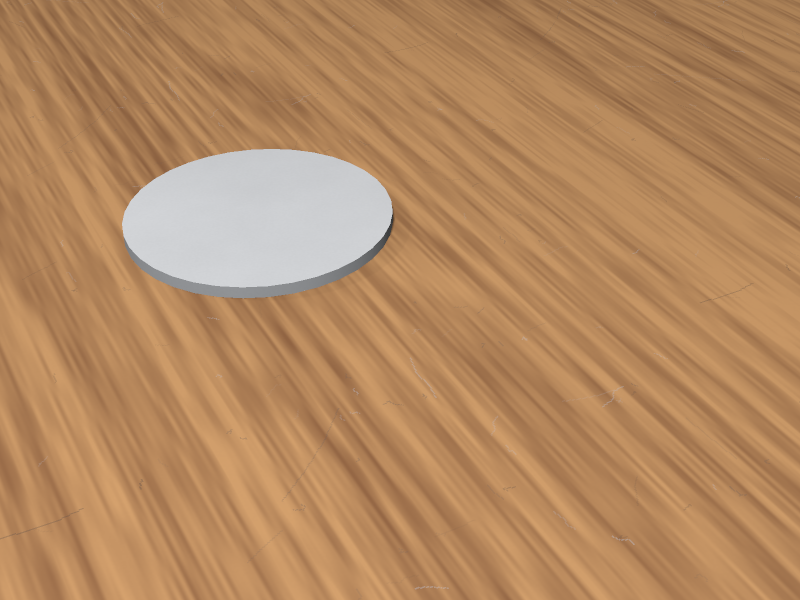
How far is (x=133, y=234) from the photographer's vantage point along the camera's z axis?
40.9 cm

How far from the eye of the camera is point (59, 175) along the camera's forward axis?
0.450 m

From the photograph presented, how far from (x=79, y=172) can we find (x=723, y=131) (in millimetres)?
238

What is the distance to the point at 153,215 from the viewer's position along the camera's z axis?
1.373 feet

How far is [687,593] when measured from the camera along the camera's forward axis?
287mm

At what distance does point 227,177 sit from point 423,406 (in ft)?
0.452

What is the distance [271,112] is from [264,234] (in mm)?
97

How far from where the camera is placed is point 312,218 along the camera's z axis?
1.365 ft

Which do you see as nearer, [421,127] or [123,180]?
[123,180]

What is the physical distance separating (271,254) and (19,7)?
0.257m

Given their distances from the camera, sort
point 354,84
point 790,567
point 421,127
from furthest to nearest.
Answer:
point 354,84 → point 421,127 → point 790,567

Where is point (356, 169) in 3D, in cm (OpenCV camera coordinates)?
(-1.5, -4.6, 44.3)

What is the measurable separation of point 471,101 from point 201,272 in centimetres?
15.5

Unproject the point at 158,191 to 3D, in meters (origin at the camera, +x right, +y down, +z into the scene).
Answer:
(-0.083, -0.037, 0.432)

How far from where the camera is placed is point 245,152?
454 millimetres

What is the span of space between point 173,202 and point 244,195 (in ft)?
0.078

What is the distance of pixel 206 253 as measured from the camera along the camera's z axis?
39.9 centimetres

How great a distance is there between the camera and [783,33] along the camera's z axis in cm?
54.9

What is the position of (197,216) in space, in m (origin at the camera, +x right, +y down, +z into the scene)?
(-0.067, -0.028, 0.418)

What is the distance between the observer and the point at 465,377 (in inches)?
13.87

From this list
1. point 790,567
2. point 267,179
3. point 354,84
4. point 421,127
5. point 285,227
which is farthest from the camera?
point 354,84
